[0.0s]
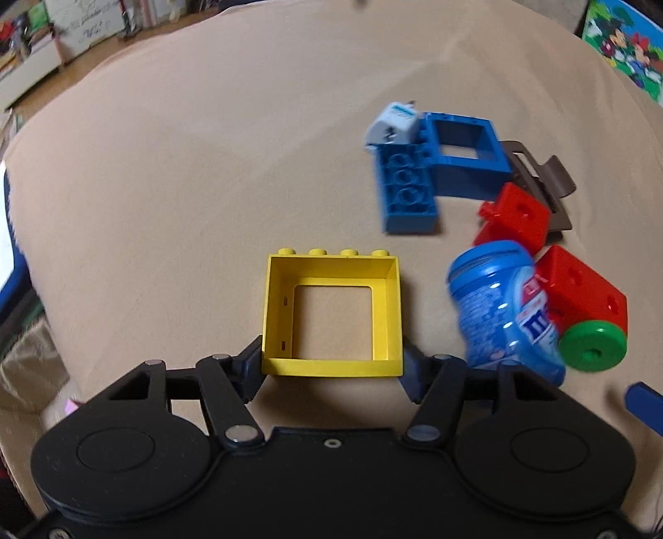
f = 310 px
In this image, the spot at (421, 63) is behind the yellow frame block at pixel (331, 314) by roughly 5 inches.
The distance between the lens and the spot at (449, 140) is 9 inches.
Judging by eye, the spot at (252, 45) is 14 inches from the camera.
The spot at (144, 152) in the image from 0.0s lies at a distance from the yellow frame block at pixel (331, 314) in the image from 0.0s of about 9 inches.
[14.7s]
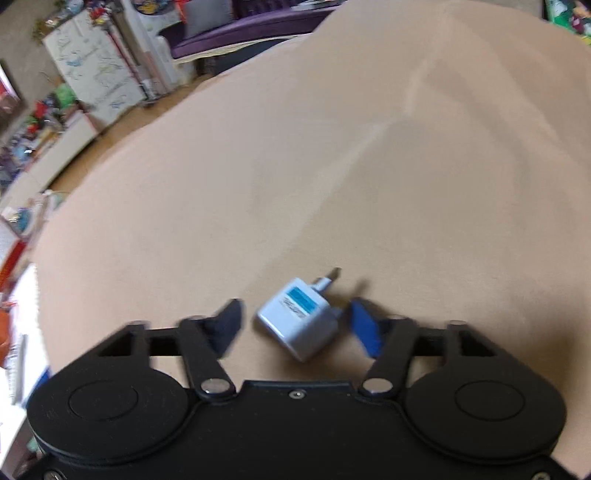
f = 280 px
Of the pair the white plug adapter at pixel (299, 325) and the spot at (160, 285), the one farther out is the spot at (160, 285).
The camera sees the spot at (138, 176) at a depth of 14 inches.
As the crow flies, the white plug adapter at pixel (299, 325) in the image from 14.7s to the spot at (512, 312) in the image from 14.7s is 5 inches.
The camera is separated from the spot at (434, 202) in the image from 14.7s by 7 inches.
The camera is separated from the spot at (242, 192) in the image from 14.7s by 10 inches.
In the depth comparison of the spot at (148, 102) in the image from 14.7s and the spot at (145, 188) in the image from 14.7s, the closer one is the spot at (145, 188) in the image from 14.7s.
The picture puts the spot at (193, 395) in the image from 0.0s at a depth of 4 inches.
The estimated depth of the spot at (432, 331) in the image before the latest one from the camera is 7 inches.
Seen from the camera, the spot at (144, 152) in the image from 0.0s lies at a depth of 9 inches.
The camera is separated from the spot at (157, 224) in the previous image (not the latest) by 8 inches.
